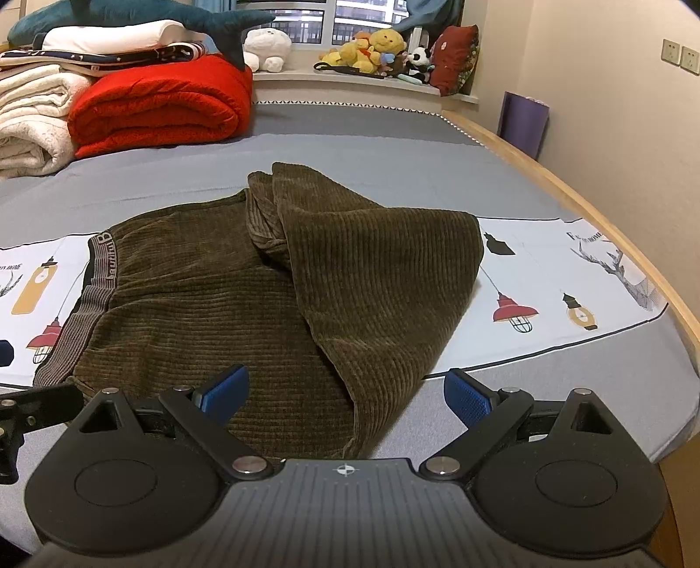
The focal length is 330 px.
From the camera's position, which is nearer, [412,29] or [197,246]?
[197,246]

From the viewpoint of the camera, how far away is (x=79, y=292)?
35.6 centimetres

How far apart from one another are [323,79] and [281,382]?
1365mm

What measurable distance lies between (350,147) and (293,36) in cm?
160.1

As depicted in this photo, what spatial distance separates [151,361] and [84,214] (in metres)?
0.463

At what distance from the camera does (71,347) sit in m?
0.269

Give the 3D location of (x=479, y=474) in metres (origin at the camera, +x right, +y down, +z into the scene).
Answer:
(0.026, 0.035, 0.052)

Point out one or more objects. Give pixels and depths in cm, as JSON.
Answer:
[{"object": "folded-over leg", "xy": [381, 280], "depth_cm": 37.2}, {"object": "bed", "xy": [394, 144], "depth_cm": 89.1}, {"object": "printed lamp-pattern cloth", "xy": [547, 280], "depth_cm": 46.8}]

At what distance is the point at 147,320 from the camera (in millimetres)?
325

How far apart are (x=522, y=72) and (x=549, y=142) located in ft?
1.392

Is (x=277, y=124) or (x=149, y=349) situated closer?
(x=149, y=349)

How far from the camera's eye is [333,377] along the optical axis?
30.8 cm

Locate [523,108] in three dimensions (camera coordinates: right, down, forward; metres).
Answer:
(0.765, -0.791, 1.087)

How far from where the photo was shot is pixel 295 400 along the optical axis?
0.287 m

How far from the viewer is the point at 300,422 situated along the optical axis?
0.272 m

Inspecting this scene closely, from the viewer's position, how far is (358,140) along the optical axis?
2.916 feet

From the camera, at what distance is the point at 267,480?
5.2 centimetres

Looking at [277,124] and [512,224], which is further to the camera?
[277,124]
